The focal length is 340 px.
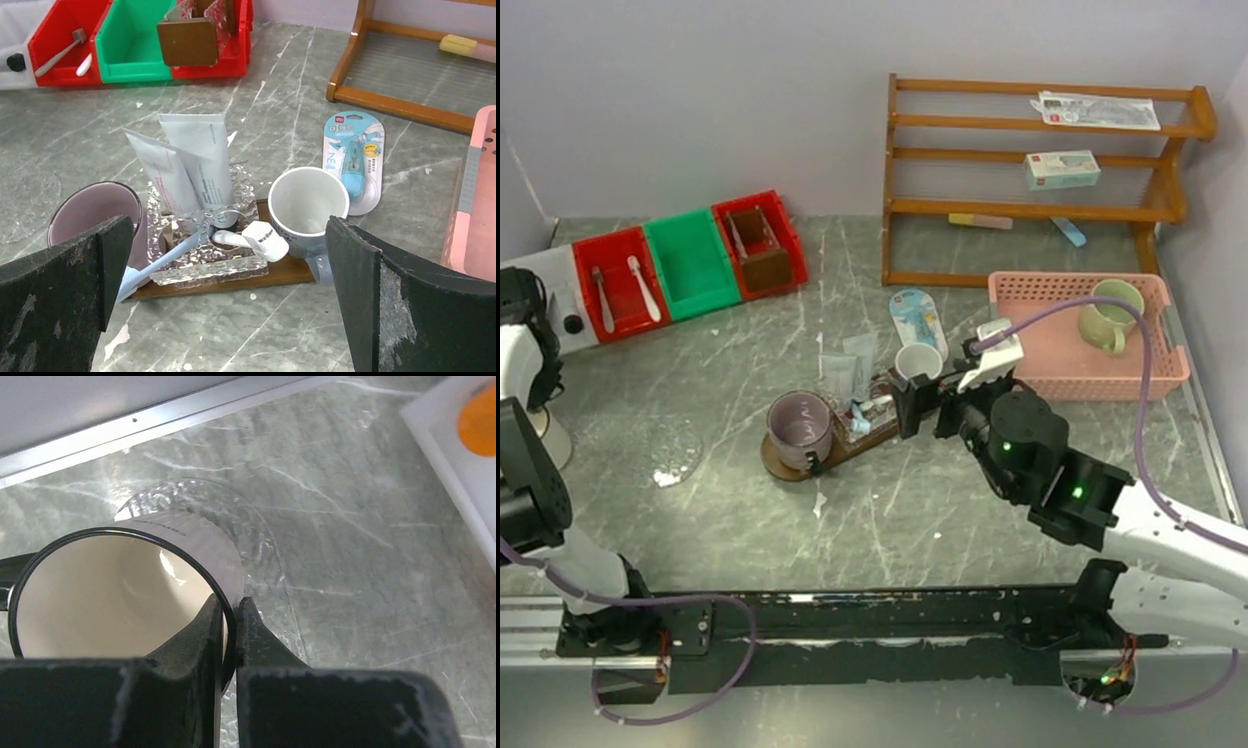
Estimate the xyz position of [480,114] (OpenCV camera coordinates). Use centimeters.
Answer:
(24.7, -7.6, 36.0)

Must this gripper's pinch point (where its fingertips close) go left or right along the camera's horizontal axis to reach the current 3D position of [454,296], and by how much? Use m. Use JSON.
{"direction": "right", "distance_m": 0.047}

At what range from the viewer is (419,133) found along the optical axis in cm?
45.5

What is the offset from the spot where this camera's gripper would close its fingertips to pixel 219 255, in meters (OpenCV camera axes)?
(-0.015, 0.041, 0.136)

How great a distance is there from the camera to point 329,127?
47.3 centimetres

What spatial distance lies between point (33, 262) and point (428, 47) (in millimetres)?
602

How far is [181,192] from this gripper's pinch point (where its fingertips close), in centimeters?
14.7

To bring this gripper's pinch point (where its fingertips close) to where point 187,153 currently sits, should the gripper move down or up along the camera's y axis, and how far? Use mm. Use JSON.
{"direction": "up", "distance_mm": 44}

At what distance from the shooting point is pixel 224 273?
300 mm

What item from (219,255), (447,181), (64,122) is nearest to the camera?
(219,255)

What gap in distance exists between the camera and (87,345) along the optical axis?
10.6 cm

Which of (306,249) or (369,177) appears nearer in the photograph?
(306,249)

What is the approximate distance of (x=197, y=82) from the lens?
560 millimetres

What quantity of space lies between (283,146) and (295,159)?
0.091ft

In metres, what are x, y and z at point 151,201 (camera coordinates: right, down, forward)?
(-0.091, 0.015, 0.313)

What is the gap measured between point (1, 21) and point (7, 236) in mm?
442

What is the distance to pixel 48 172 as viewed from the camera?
49.0 centimetres

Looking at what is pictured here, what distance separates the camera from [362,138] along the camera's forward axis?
0.457 meters

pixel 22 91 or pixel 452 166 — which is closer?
pixel 452 166

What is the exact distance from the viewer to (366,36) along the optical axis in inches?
21.86

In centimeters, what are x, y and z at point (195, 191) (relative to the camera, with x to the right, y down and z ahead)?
(-4.7, 0.5, 29.9)

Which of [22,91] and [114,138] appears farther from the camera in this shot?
[22,91]

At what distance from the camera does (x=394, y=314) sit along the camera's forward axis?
0.280 ft

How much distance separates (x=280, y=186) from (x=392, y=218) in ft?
0.551

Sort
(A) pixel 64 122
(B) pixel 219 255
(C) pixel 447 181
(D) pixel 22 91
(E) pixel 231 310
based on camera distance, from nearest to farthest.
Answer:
(B) pixel 219 255, (E) pixel 231 310, (C) pixel 447 181, (A) pixel 64 122, (D) pixel 22 91

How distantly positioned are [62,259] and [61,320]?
1.7 cm

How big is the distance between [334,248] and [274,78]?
455 mm
